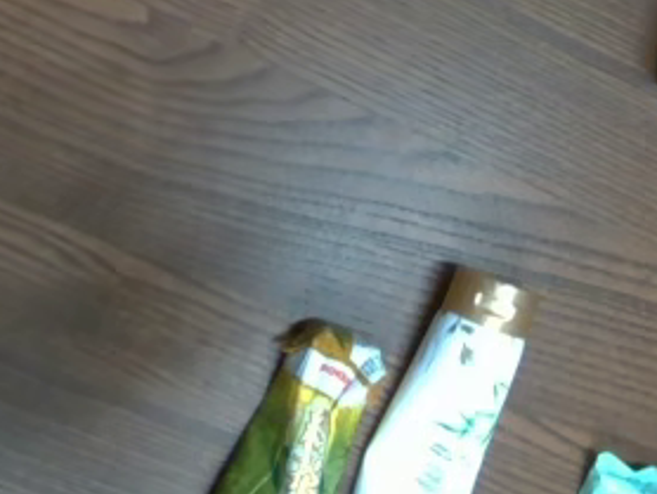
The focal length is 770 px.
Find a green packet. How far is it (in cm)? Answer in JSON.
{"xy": [277, 488], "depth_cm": 38.0}
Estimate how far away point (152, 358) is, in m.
0.411
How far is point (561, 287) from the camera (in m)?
0.454
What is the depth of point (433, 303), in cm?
43.9
